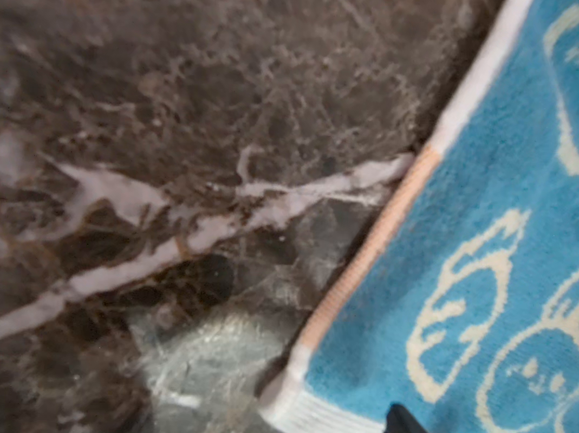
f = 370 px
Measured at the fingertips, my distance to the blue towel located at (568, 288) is 11.2 cm.
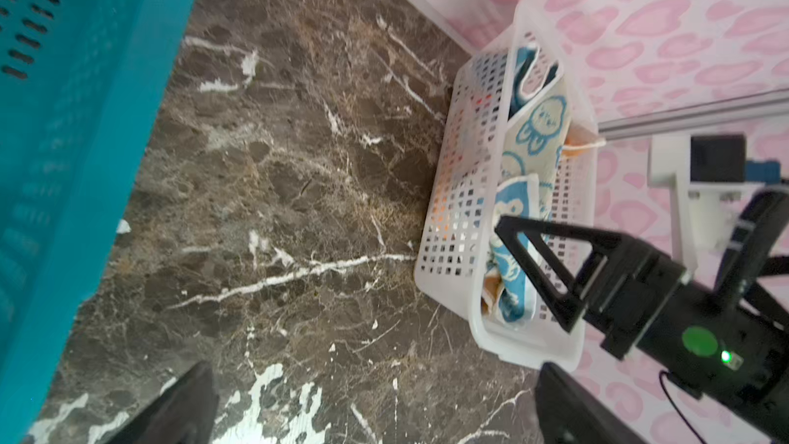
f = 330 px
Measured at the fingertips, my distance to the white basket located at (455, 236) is 24.0 cm.
